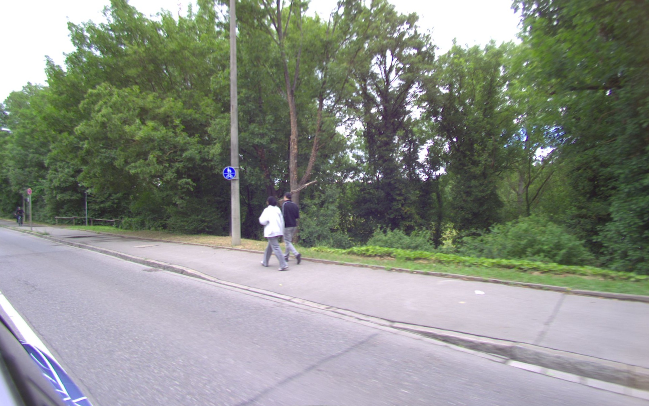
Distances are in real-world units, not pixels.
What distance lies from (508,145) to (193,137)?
18472 millimetres

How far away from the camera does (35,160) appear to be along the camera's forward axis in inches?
1290

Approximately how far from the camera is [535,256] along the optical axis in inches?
362

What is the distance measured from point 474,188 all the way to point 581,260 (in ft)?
43.7

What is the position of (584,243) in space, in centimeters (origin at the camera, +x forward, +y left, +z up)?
(933, -733, -112)

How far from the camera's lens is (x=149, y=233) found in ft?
67.0

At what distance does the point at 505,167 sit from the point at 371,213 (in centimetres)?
885

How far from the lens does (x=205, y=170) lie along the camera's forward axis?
15755 millimetres

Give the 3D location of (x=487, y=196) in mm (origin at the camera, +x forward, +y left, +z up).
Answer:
(20456, -10227, 299)

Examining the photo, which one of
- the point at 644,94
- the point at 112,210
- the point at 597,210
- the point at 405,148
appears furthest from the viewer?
the point at 112,210

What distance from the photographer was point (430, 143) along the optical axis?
29.3 m

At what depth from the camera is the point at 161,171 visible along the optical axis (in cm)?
1410

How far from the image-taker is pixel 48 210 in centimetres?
3112

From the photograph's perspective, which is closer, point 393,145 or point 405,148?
point 393,145

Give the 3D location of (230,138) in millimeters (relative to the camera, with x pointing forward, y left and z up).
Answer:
(14095, 3740, 2559)

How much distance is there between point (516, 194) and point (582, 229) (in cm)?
1919

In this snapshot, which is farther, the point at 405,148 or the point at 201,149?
the point at 405,148

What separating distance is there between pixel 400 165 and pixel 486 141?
5.98 meters

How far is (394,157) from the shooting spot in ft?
66.8

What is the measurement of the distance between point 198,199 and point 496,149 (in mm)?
17533

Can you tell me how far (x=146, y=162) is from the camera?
15821mm

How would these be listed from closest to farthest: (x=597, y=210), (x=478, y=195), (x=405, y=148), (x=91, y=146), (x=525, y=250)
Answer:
(x=525, y=250) → (x=91, y=146) → (x=597, y=210) → (x=478, y=195) → (x=405, y=148)

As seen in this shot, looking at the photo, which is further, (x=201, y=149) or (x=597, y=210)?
(x=597, y=210)
